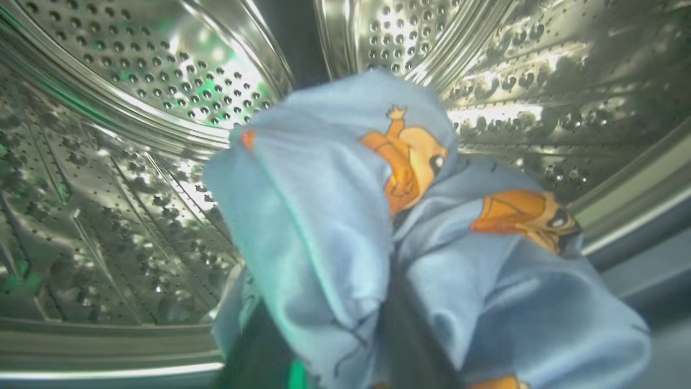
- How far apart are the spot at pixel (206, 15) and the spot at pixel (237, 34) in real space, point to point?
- roughly 3.1 centimeters
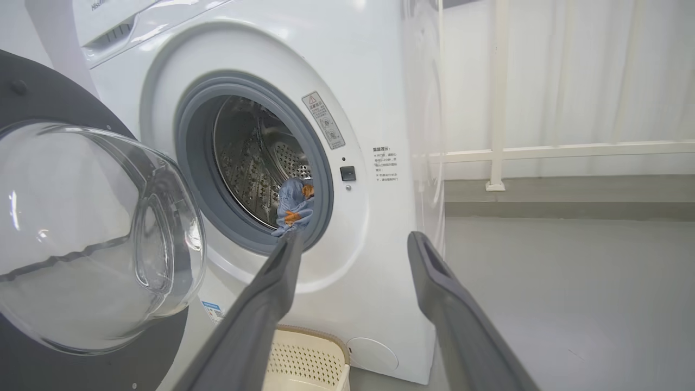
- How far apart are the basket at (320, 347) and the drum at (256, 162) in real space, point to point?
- roughly 57.5 centimeters
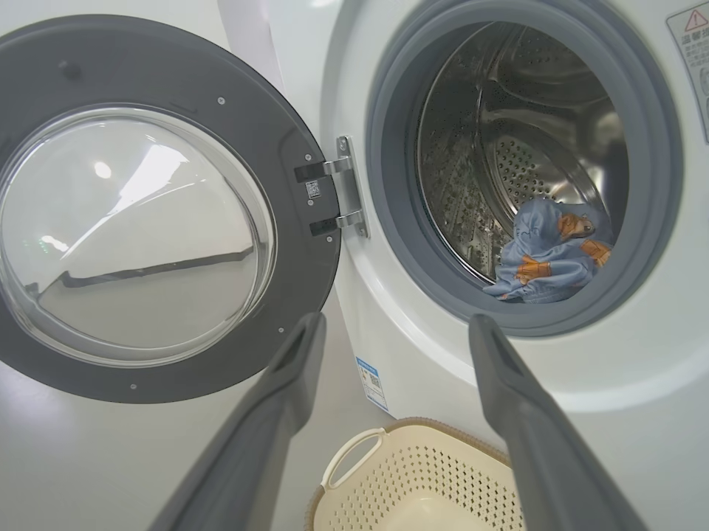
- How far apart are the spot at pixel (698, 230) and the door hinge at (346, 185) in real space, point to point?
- roughly 39.5 centimeters
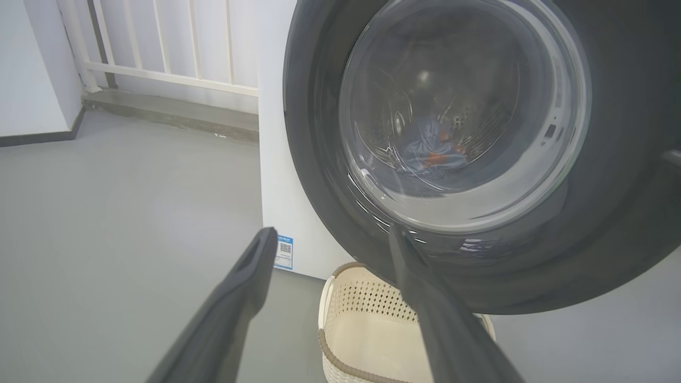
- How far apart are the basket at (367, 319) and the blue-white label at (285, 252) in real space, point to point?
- roughly 25.3 centimeters
